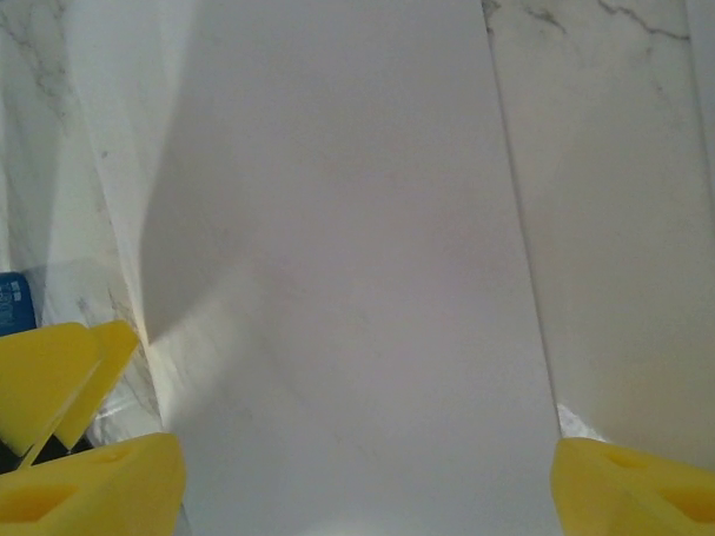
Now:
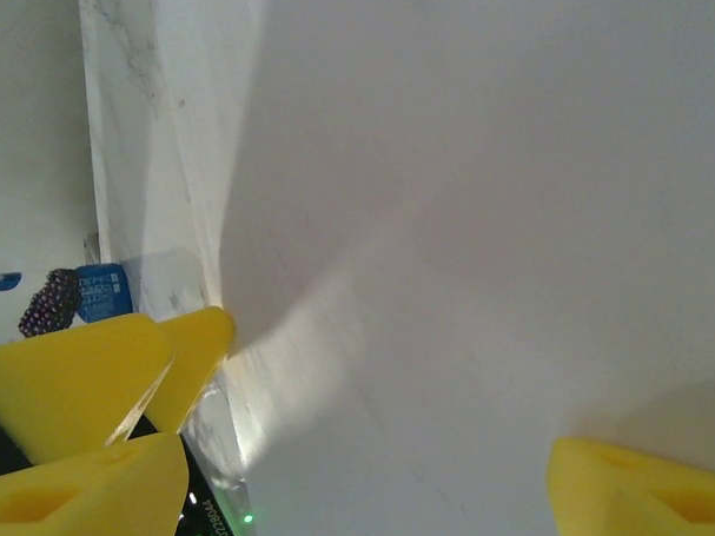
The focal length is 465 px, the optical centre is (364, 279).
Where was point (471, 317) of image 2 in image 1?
[321, 293]
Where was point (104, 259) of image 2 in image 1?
[2, 268]
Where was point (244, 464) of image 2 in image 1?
hidden
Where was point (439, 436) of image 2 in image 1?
[305, 388]
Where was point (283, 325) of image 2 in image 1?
[185, 316]
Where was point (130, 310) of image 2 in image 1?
[32, 318]
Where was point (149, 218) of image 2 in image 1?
[56, 227]
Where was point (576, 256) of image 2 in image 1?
[378, 246]
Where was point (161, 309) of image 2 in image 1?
[68, 313]
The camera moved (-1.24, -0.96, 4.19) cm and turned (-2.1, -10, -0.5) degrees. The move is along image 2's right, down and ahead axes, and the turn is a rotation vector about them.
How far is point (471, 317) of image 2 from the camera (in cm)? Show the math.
Match in image 1: (321, 293)
Lens distortion: small
Without the rotation = (321, 293) rotated by (2.1, 10, 0.5) degrees = (402, 276)
Disparity in x = 402 − 471 = -69 px
Pixels from centre = 402 − 364 = 38 px
Depth = (focal length × move right − pixels from centre × move ahead) ÷ disparity = (465 × (-1.24) − 38 × 4.19) ÷ (-69) = (-576.6 − 159.22) ÷ (-69) = -735.82 ÷ (-69) = 10.7 cm
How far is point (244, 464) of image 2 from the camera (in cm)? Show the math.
Match in image 1: hidden, so can't triangulate
Depth by eye ≈ 24.7 cm
